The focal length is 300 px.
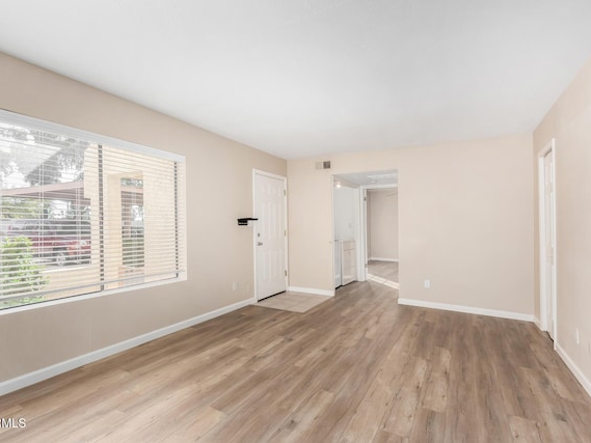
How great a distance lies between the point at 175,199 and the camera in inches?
146

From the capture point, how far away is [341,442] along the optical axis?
181cm

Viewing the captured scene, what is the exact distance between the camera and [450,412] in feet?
7.01

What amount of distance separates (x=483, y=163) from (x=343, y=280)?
10.8 ft

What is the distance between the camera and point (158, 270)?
3481 mm

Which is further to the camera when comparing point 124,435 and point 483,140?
point 483,140

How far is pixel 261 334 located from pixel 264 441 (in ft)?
5.80

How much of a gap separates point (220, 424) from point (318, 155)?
4447mm

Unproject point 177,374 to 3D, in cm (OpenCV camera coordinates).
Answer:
(-103, 133, 261)

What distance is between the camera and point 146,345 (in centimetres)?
317

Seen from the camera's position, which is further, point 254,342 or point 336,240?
point 336,240

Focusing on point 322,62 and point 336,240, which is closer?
point 322,62

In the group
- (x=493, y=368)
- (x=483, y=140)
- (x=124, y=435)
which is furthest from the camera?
(x=483, y=140)

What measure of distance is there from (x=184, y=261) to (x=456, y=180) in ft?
13.2

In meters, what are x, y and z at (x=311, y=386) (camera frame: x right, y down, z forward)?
(0.12, 1.32, 2.44)

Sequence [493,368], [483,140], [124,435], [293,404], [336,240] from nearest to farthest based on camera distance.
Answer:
[124,435] → [293,404] → [493,368] → [483,140] → [336,240]

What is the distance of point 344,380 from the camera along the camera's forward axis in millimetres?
2553

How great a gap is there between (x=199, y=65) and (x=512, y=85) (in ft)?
8.96

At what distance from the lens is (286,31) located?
200 cm

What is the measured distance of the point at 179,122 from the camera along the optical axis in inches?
145

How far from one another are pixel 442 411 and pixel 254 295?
3.30m

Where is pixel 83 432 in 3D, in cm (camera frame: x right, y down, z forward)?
(-132, 131, 185)

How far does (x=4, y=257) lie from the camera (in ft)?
7.45
